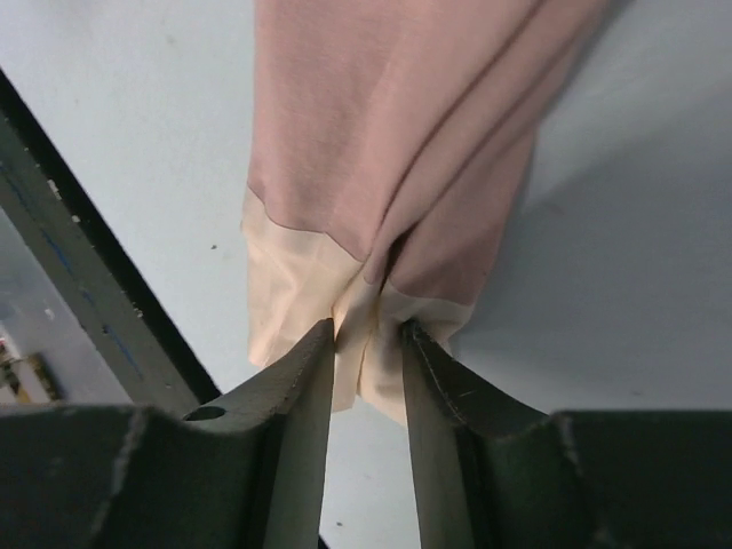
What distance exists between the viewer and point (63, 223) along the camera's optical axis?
314 millimetres

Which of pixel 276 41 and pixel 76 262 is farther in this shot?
pixel 76 262

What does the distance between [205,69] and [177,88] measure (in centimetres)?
2.2

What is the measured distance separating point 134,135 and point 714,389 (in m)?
0.24

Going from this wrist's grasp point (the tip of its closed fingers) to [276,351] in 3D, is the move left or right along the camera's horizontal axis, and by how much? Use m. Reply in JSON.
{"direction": "left", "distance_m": 0.038}

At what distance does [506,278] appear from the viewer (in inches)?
4.86

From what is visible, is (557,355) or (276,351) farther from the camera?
(276,351)

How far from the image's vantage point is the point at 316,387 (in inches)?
3.88

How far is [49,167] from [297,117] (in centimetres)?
25.6

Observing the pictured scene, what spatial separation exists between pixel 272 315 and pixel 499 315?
0.297ft

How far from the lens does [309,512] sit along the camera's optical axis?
8.9 centimetres

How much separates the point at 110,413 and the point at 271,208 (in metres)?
0.12

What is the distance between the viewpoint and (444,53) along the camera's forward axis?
101 millimetres

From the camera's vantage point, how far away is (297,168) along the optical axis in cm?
14.0

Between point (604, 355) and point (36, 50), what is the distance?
1.010 ft

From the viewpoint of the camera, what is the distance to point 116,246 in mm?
290

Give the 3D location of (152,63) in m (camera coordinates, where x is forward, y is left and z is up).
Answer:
(0.182, 0.090, 0.088)

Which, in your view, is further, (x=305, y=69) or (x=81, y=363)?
(x=81, y=363)

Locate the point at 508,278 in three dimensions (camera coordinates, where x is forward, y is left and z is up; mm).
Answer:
(123, -38, 0)

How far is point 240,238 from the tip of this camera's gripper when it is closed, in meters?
0.08

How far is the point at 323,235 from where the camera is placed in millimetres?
144

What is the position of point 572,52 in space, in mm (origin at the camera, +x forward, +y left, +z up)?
(92, -42, 47)

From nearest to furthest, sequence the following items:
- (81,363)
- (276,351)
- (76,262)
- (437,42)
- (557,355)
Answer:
(437,42), (557,355), (276,351), (76,262), (81,363)

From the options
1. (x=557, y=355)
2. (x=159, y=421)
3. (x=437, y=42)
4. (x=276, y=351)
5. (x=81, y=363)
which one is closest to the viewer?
(x=159, y=421)

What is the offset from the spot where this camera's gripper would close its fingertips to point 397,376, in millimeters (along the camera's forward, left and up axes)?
(4, -10, -17)

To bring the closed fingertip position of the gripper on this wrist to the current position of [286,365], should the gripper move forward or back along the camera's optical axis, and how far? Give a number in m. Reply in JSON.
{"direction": "back", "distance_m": 0.049}

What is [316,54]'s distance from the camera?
0.405 feet
